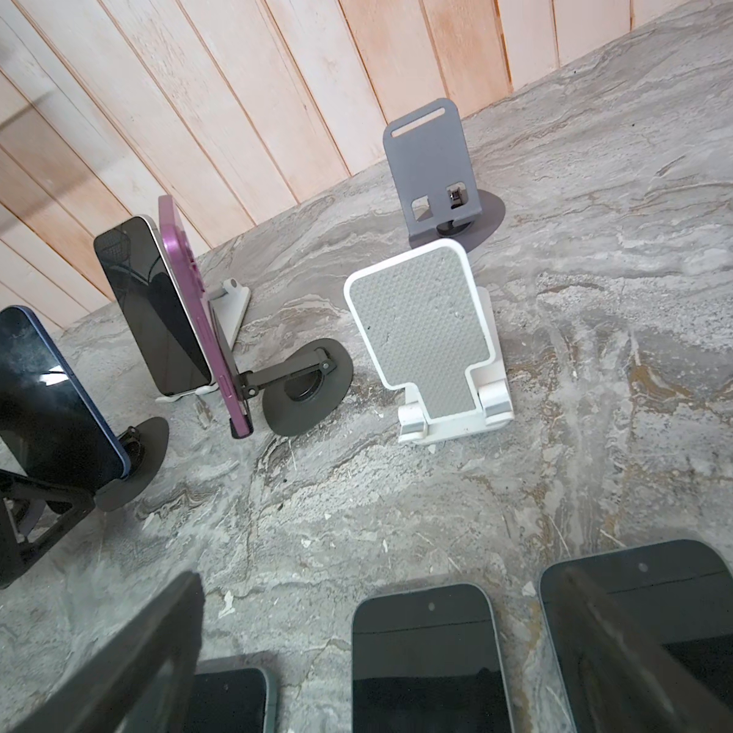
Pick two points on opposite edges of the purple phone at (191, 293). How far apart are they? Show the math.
Actual size: about 14.9 cm
Edge pixels: (158, 205), (246, 436)
Apparent size = sqrt((246 - 158)^2 + (436 - 205)^2) = 247 px
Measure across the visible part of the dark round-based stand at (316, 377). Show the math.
Actual size: about 8.2 cm
Edge pixels: (268, 422), (346, 351)
Apparent size = sqrt((346 - 268)^2 + (422 - 351)^2) = 105 px
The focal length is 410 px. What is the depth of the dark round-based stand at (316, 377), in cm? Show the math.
Depth = focal length * actual size / apparent size = 410 * 8.2 / 105 = 32.0 cm
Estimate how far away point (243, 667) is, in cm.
22.7
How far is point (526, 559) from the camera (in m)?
0.195
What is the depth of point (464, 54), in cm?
42.9
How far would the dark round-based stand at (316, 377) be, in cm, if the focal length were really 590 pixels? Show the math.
Depth = focal length * actual size / apparent size = 590 * 8.2 / 105 = 46.1 cm
